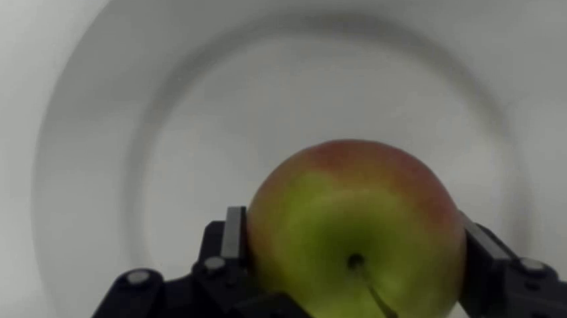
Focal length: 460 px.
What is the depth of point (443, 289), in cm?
13.2
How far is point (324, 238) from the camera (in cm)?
13.0
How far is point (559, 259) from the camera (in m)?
0.178
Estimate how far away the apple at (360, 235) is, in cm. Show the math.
Actual size ≈ 6.6 cm
Edges: (247, 226), (465, 245)
Size in the image = √((465 - 247)² + (245 - 226)²) = 219 px
Distance from the camera = focal length · actual size / size in the image = 460 · 6.6 / 219 = 13.9 cm
